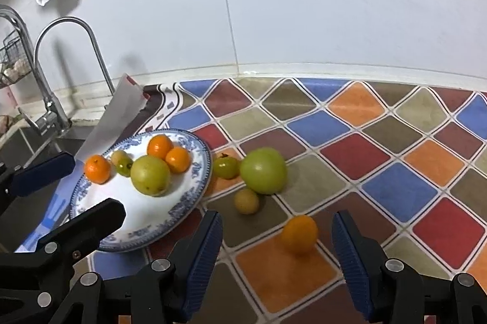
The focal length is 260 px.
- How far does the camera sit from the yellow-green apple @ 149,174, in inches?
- It's 10.5 in away.
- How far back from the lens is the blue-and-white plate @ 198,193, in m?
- 0.275 m from the camera.
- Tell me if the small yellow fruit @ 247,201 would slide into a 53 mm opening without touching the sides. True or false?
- true
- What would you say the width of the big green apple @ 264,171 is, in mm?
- Close to 50 mm.
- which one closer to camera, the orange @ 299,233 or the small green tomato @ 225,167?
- The orange is the nearer one.
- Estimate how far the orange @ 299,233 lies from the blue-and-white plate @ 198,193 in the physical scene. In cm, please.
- It comes to 12.6 cm.
